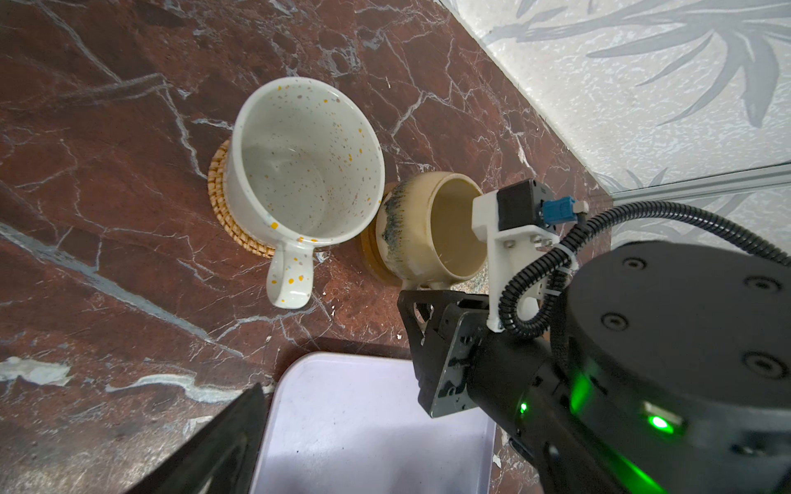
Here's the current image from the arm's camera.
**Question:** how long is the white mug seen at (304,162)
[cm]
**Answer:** 13.6

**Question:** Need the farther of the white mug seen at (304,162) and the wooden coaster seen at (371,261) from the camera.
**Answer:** wooden coaster

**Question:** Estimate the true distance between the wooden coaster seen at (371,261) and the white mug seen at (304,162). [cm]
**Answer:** 10.8

